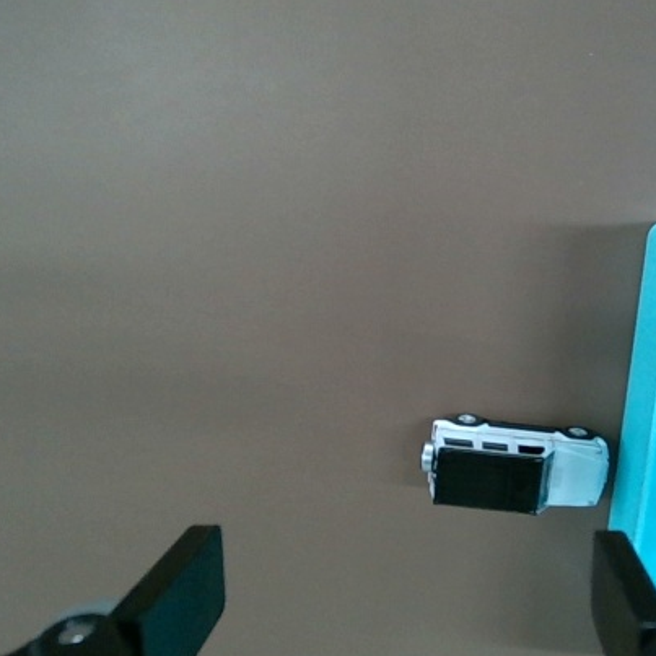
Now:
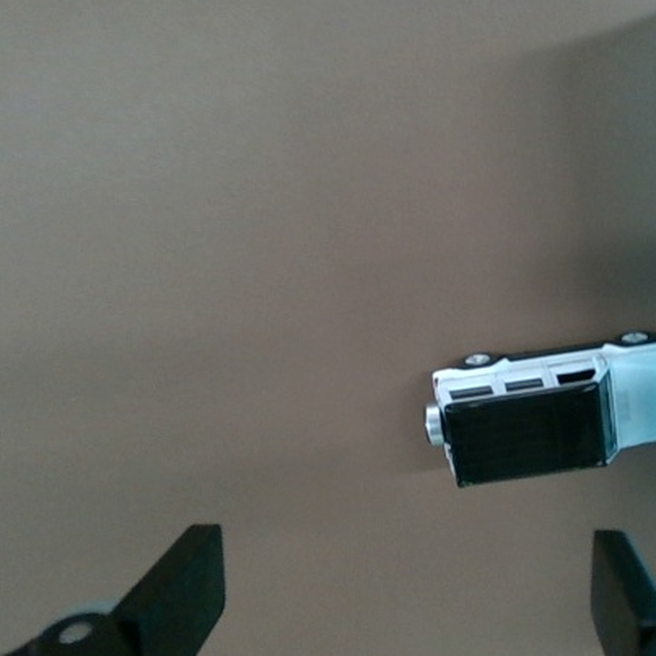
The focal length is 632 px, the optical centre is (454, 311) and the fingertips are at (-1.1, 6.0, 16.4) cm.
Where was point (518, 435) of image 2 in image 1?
[482, 478]
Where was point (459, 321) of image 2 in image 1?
[461, 389]
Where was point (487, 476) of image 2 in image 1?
[454, 501]
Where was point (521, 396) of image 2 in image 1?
[492, 454]
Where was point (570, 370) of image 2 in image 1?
[528, 444]
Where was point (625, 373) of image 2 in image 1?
[564, 455]
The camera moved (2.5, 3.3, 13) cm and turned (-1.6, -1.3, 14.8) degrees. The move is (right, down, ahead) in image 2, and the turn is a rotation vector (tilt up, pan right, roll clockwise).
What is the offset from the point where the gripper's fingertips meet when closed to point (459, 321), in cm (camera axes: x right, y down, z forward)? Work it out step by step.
Match in image 1: (461, 389)
Lens distortion: small
Without the rotation = (461, 389) rotated by (1.6, 1.3, -14.8) degrees = (493, 365)
Disparity in y = 365 - 321 = 44 px
Pixels from centre = 365 - 311 = 54 px
Depth = (focal length * move down - pixels from centre * move ahead) / disparity = (632 * 3.3 - 54 * 13) / 44 = (2085.6 - 702) / 44 = 1383.6 / 44 = 31.4 cm
Right of the camera = (x - centre x) * depth / focal length = (459 - 454) * 31.4 / 632 = 0.2 cm
Down from the camera = (y - centre y) * depth / focal length = (321 - 311) * 31.4 / 632 = 0.5 cm
From the fingertips = (right, down, depth) - fingertips = (0.2, 0.5, 31.4) - (-1.1, 6.0, 16.4) = (1.3, -5.5, 15.0) cm
Between the fingers? no
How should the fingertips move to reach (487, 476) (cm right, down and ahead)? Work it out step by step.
Match in image 1: (454, 501)
Lens distortion: small
Without the rotation = (454, 501) rotated by (1.6, 1.3, -14.8) degrees = (514, 474)
Disparity in x = 514 - 487 = 27 px
Pixels from centre = 514 - 454 = 60 px
Depth = (focal length * move right - pixels from centre * move ahead) / disparity = (632 * 2.5 - 60 * 13) / 27 = (1580 - 780) / 27 = 800 / 27 = 29.6 cm
Right of the camera = (x - centre x) * depth / focal length = (487 - 454) * 29.6 / 632 = 1.5 cm
Down from the camera = (y - centre y) * depth / focal length = (476 - 311) * 29.6 / 632 = 7.7 cm
From the fingertips = (right, down, depth) - fingertips = (1.5, 7.7, 29.6) - (-1.1, 6.0, 16.4) = (2.6, 1.7, 13.2) cm
Between the fingers? no
